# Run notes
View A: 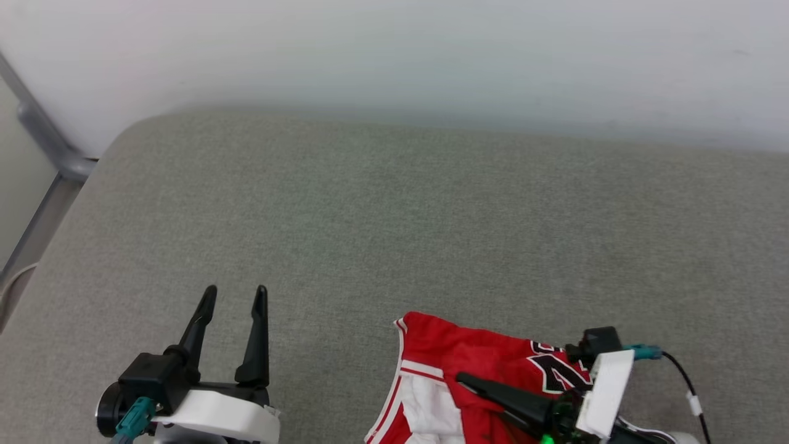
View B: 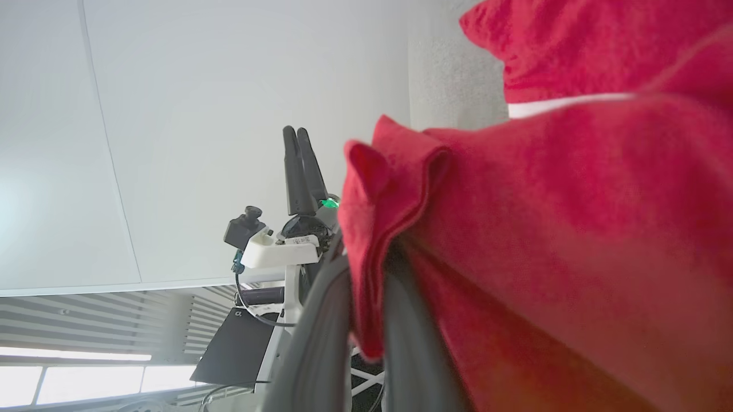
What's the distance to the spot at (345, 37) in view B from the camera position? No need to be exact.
roughly 28 inches
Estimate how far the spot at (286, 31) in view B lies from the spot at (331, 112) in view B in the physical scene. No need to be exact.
roughly 9 inches
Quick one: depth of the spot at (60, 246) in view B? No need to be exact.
roughly 32 inches
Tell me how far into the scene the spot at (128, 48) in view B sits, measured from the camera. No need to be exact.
roughly 27 inches
